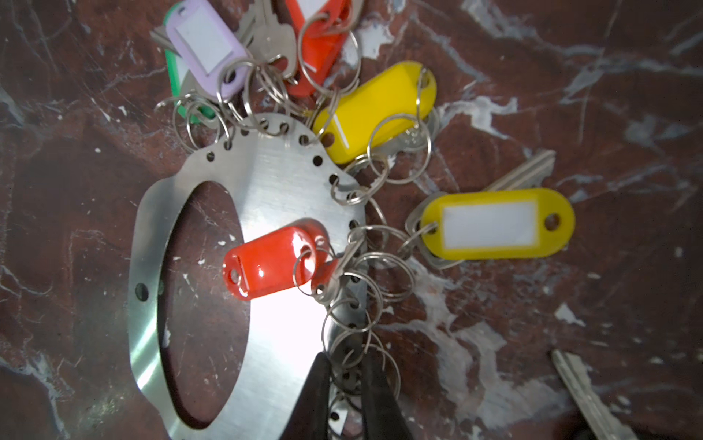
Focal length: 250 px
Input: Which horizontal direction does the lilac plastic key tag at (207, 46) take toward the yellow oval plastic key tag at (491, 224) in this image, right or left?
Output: right
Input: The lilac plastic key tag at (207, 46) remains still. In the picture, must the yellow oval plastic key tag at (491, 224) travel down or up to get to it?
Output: up
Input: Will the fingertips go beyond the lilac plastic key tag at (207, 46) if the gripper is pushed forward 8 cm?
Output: yes
